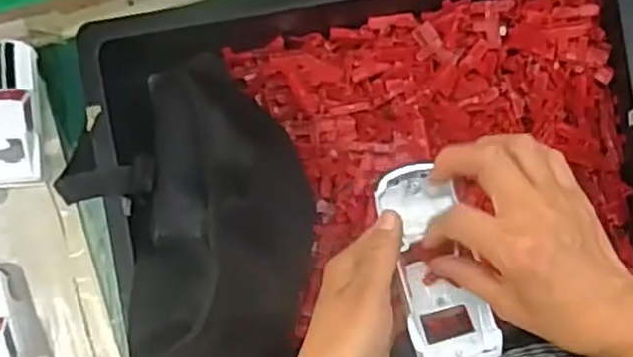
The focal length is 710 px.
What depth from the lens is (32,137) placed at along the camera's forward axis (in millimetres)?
706

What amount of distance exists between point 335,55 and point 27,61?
0.28 metres

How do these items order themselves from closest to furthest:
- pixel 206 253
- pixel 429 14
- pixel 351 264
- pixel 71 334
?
pixel 351 264 < pixel 206 253 < pixel 429 14 < pixel 71 334

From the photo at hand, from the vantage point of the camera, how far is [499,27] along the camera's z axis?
60.2 cm

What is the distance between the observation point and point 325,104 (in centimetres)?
65.0

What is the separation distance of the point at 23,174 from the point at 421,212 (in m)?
0.42

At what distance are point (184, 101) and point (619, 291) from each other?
39.1 centimetres

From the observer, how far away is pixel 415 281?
1.496 feet

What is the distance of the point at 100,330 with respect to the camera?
0.71 metres

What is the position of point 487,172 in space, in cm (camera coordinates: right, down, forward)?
(9.4, -0.3, 38.0)

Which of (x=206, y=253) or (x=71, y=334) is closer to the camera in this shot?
(x=206, y=253)

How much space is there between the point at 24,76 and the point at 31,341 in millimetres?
245

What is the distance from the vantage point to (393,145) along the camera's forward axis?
0.65 meters

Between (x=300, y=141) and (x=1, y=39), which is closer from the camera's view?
(x=300, y=141)

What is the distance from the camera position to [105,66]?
0.62m

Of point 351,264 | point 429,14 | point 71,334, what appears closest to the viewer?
point 351,264

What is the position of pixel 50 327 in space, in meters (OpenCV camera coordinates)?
(-0.247, 0.144, 0.705)

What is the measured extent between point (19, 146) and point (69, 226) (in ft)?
0.27

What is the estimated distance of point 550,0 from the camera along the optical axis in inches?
23.10

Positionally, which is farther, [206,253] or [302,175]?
[302,175]

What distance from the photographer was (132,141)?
2.072 feet

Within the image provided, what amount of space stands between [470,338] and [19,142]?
1.551ft

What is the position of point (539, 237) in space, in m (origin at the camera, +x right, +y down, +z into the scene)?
(0.120, 0.031, 0.366)
